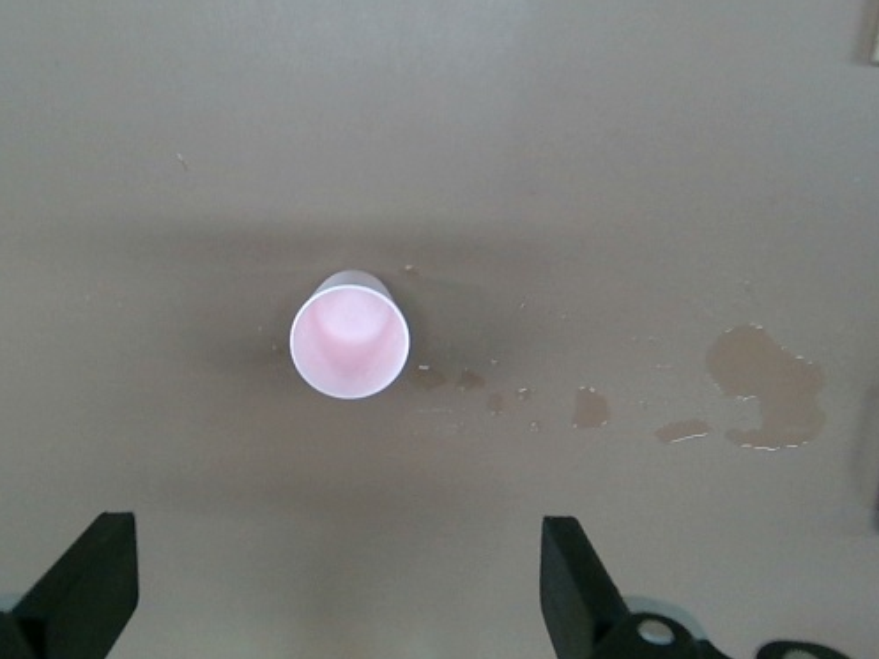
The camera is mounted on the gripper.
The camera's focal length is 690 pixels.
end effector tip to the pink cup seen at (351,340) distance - 35.5 centimeters
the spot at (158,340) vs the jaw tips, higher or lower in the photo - higher
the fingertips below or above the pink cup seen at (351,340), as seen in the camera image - below
